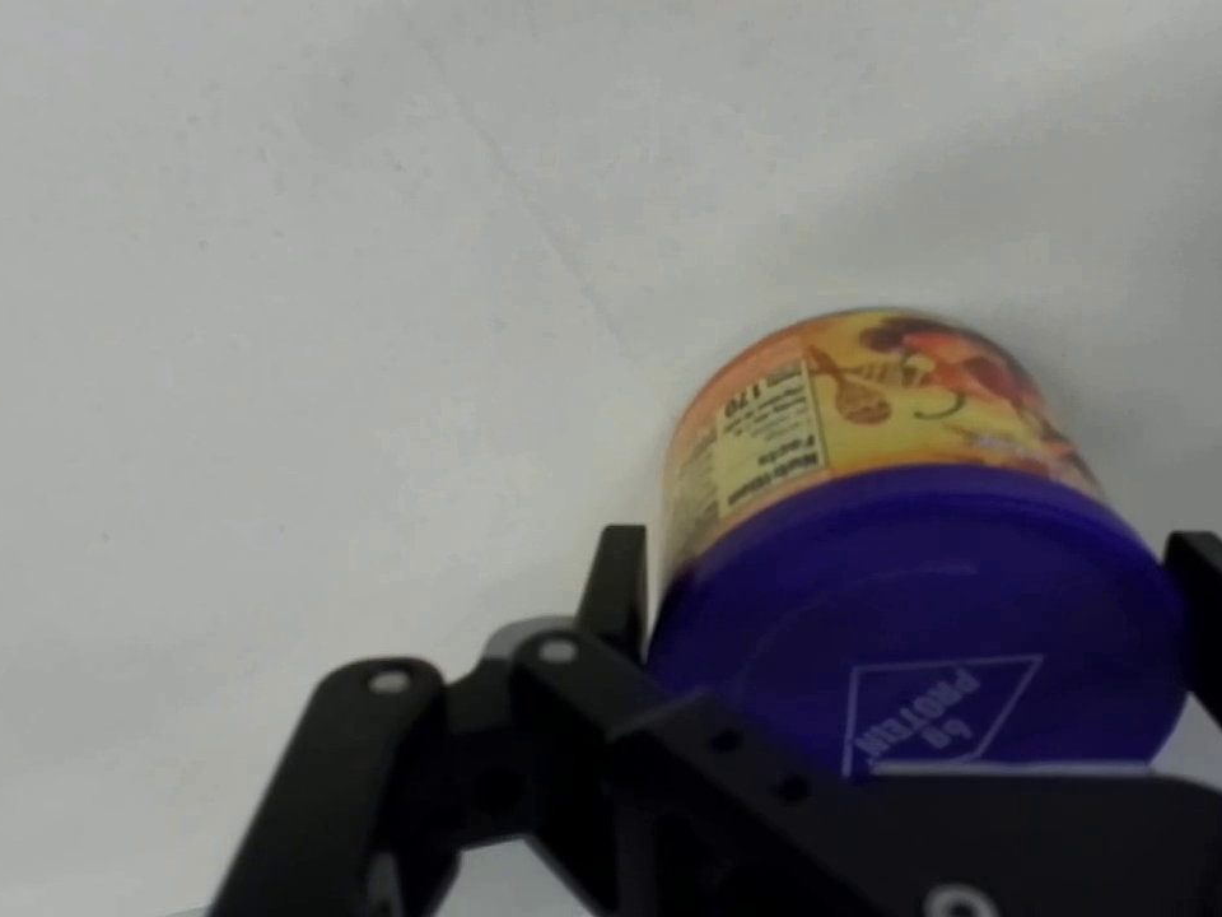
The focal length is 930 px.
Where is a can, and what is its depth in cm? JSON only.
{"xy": [922, 603], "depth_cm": 13.9}
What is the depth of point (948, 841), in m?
0.08
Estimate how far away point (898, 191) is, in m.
0.17
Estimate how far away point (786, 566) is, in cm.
13.6
